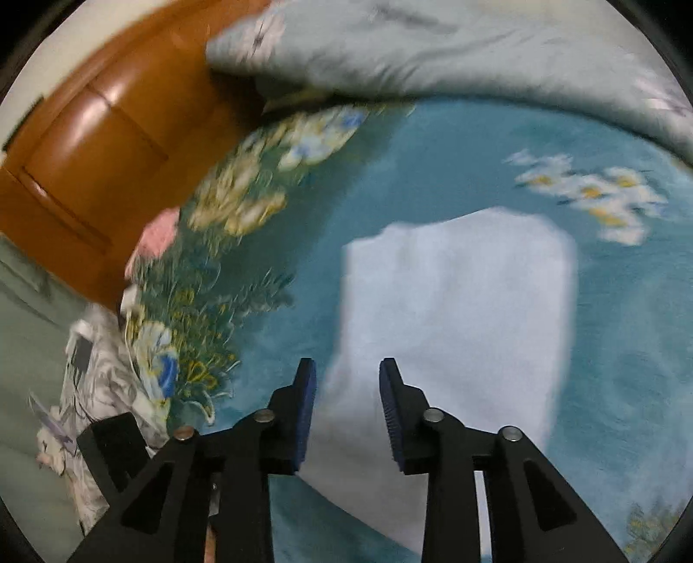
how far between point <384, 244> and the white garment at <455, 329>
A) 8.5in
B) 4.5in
B
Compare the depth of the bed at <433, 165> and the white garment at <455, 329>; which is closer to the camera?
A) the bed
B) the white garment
B
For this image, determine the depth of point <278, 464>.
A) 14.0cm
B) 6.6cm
B
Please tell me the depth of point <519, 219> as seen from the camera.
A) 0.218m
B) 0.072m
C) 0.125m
A
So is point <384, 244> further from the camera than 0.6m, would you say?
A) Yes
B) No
B
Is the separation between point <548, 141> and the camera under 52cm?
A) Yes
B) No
A
